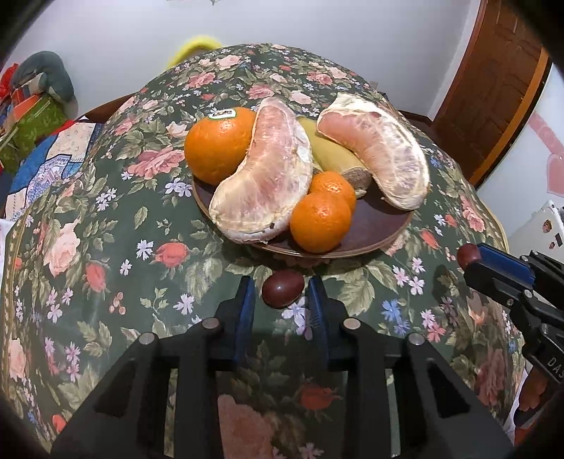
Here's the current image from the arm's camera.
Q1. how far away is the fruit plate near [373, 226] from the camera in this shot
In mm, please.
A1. Its depth is about 144 mm.

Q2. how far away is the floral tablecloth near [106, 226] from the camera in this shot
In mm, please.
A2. Its depth is about 126 mm.

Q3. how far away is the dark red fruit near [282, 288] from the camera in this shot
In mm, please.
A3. Its depth is about 118 mm.

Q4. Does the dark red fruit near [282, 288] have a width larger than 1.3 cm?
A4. yes

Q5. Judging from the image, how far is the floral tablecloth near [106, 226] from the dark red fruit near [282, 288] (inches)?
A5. Best guess: 5.5 in.

